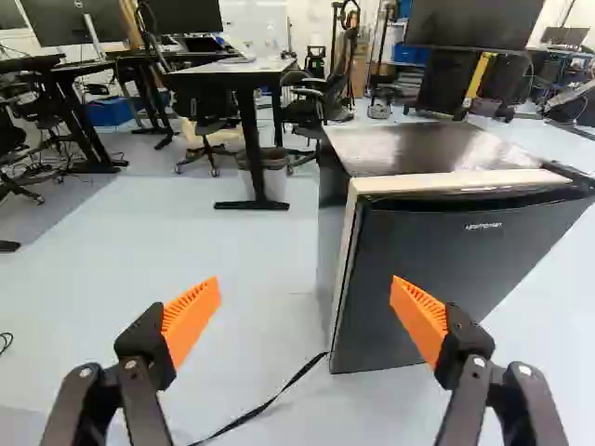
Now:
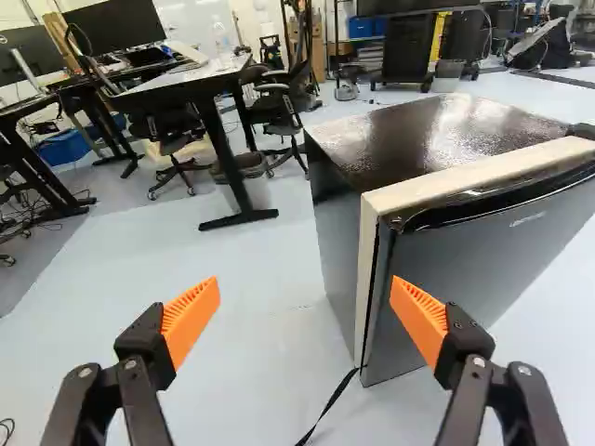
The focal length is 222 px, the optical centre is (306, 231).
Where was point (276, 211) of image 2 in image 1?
[287, 205]
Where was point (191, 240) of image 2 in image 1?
[205, 216]
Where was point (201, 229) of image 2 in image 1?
[216, 207]
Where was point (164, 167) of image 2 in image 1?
[195, 146]
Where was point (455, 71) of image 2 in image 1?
[489, 110]
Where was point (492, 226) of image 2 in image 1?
[451, 225]
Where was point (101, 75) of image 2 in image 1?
[159, 53]
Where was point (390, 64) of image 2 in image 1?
[425, 92]
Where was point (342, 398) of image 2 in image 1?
[306, 377]
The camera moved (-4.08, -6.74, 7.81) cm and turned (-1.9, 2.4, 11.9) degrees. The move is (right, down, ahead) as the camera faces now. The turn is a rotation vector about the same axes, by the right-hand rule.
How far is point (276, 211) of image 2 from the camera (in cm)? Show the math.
In image 1: (287, 205)
Lens distortion: small
Without the rotation = (287, 205) rotated by (1.9, -2.4, -11.9) degrees = (272, 203)
Shift in y = 203 − 211 = -8 px, too small to triangulate
Estimated depth ≈ 154.9 cm
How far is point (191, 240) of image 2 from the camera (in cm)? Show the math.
In image 1: (205, 216)
Lens distortion: small
Without the rotation = (205, 216) rotated by (1.9, -2.4, -11.9) degrees = (192, 231)
Shift in y = 231 − 240 = -9 px, too small to triangulate
Estimated depth ≈ 150.2 cm
